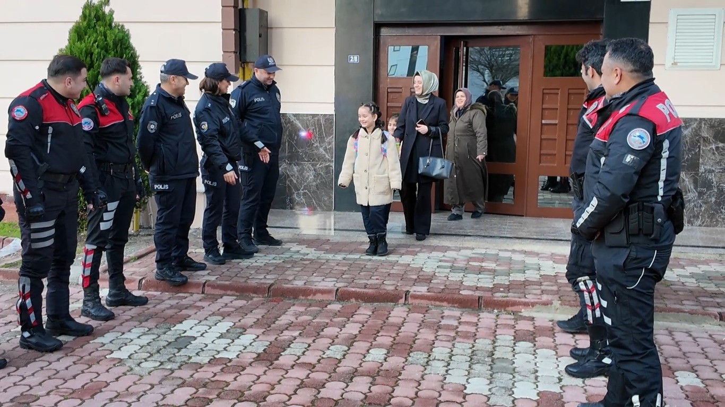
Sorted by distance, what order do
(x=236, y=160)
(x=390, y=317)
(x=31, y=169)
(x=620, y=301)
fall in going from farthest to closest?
1. (x=236, y=160)
2. (x=390, y=317)
3. (x=31, y=169)
4. (x=620, y=301)

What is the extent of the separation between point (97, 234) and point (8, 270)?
191cm

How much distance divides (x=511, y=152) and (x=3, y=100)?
710 cm

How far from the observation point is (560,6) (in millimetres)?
9156

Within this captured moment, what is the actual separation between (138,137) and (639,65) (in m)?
4.15

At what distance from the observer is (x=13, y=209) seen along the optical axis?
380 inches

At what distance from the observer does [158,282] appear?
6.54 m

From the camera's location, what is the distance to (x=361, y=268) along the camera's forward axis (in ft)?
23.0

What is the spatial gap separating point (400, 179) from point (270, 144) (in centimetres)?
143

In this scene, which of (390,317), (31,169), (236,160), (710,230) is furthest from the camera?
(710,230)

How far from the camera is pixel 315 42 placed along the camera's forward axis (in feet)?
32.2

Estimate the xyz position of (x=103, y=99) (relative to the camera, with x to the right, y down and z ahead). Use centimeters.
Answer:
(-200, -81, 562)

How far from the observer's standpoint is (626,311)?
365 centimetres

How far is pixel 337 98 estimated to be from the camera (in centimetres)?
985

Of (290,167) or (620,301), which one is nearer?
(620,301)

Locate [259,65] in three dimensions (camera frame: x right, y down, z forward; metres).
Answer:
(-1.07, -1.43, 7.54)

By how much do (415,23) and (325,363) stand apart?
19.9 feet

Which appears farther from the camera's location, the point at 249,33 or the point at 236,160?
the point at 249,33

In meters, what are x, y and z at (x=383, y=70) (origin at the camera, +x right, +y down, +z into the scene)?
(0.29, -1.83, 9.95)

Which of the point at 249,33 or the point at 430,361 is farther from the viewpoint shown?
the point at 249,33

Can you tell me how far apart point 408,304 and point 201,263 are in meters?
2.16

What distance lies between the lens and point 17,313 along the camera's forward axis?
527 cm

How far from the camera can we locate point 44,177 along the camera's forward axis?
4859 millimetres
